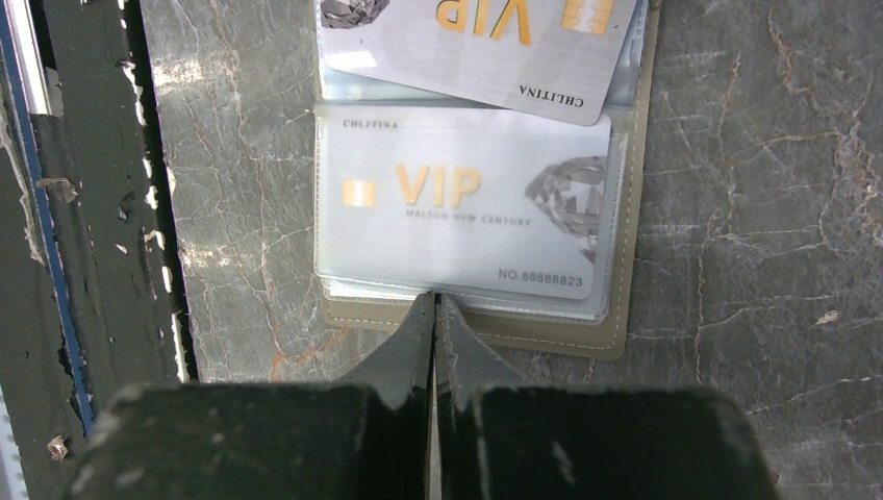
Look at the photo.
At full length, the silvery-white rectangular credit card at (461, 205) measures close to 92 mm.
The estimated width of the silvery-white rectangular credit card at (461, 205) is 55 mm.
